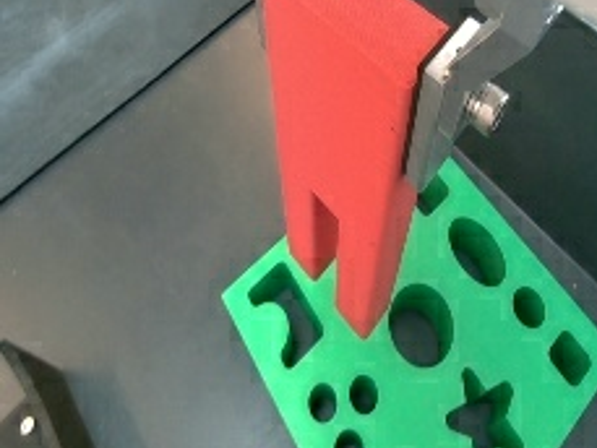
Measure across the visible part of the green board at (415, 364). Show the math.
Physical span ≈ 24.1 cm
Edge pixels: (290, 427), (563, 291)
Apparent span = √((563 - 290)² + (427 - 291)²) = 305 px
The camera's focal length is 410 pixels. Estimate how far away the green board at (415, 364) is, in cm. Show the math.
Distance = focal length · physical span / apparent span = 410 · 24.1 / 305 = 32.4 cm
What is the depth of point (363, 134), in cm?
13.1
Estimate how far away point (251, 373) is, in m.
0.367
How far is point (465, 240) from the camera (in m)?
0.396
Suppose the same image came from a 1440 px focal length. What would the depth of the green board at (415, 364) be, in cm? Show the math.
Distance = focal length · physical span / apparent span = 1440 · 24.1 / 305 = 113.8 cm
